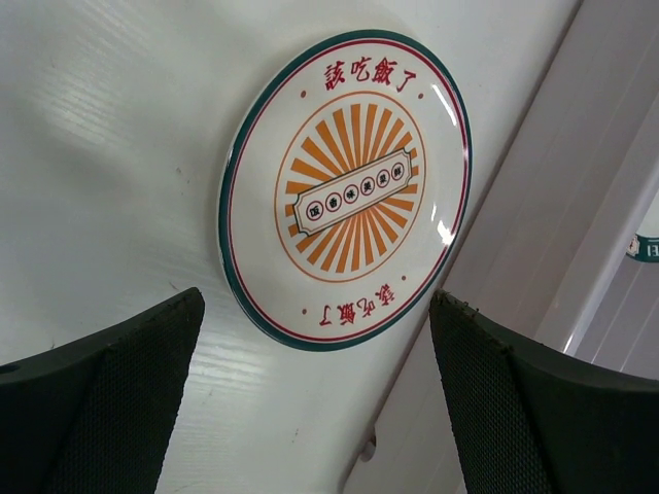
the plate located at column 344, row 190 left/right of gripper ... right
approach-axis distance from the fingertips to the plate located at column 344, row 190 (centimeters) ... 8.9
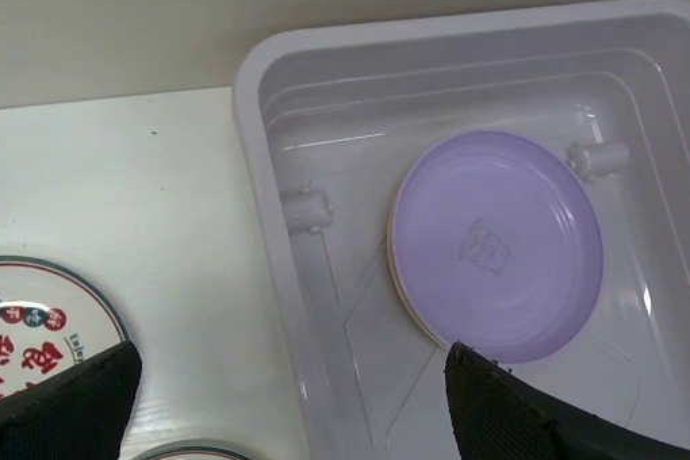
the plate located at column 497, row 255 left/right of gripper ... right
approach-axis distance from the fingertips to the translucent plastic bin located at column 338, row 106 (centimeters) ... 29.8
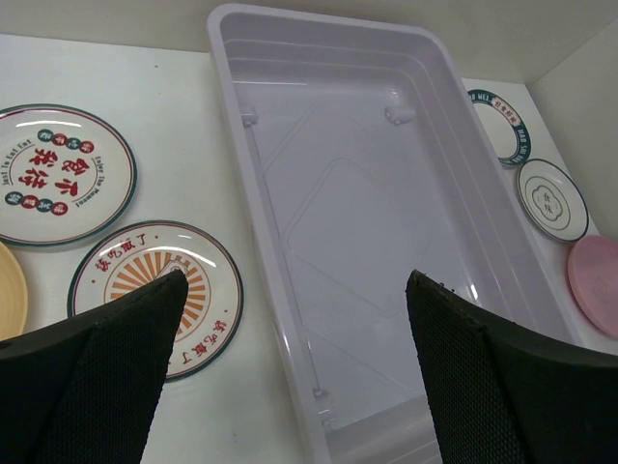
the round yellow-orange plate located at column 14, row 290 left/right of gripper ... left
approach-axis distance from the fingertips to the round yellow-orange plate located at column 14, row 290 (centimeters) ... 10.7
